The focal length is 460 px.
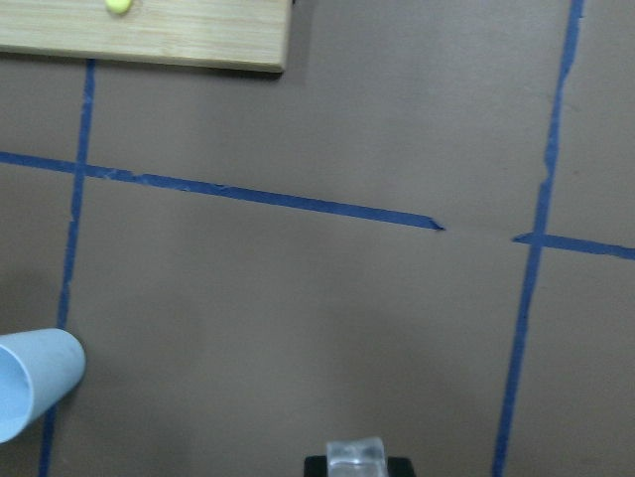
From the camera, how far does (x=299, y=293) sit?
391 millimetres

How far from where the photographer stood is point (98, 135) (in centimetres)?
40.6

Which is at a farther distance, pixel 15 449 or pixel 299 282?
pixel 15 449

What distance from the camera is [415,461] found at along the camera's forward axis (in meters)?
0.385

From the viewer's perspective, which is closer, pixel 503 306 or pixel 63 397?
pixel 503 306

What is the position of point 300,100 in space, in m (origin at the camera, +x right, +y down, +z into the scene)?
(-0.016, -0.114, 0.386)

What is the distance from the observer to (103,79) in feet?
1.325

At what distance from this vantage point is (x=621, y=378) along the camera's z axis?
0.365m

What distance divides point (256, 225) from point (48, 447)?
28.4cm

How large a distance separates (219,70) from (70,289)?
0.776ft

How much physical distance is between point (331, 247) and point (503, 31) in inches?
8.73

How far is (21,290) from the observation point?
41.9 cm

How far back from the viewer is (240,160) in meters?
0.393

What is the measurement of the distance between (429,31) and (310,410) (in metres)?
0.331

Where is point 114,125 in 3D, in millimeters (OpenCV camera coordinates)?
(-180, -98, 404)

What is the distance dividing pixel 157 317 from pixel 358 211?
0.200 metres

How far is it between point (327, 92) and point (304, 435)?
11.49 inches

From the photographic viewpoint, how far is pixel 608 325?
36.5 cm

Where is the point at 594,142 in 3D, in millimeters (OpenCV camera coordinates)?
(218, -75, 362)

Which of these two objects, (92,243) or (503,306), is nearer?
(503,306)

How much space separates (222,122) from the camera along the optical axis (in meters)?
0.393
